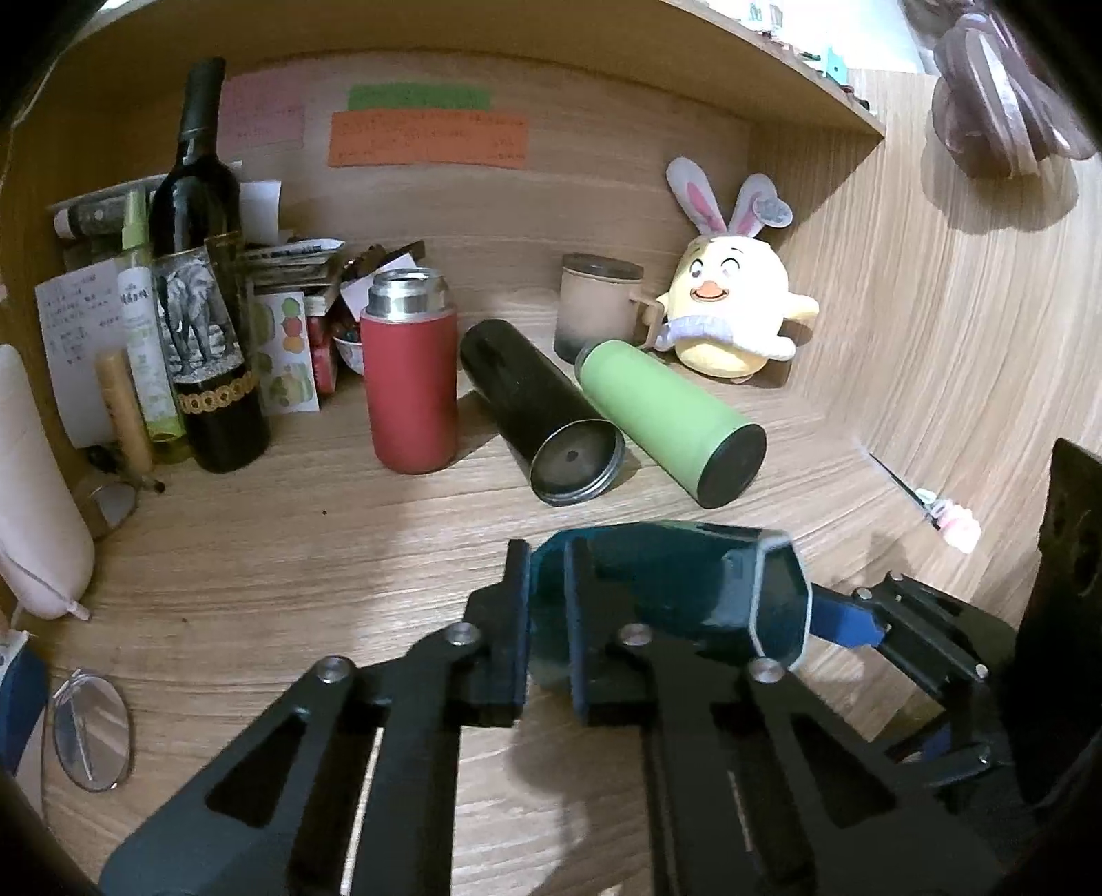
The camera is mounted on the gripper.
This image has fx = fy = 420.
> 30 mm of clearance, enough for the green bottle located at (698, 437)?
No.
